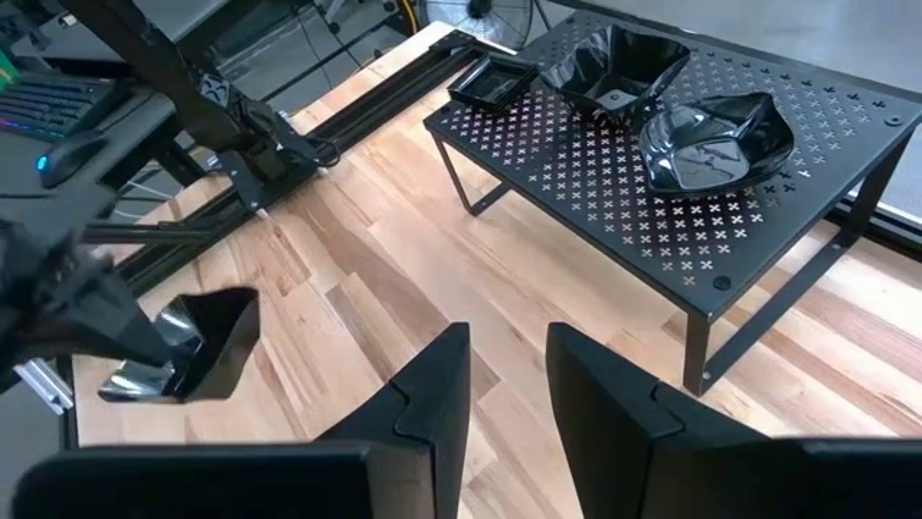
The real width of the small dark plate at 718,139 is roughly nine centimetres.
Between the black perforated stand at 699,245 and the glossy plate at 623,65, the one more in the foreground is the black perforated stand.
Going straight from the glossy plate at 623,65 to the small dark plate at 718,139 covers fourteen centimetres.
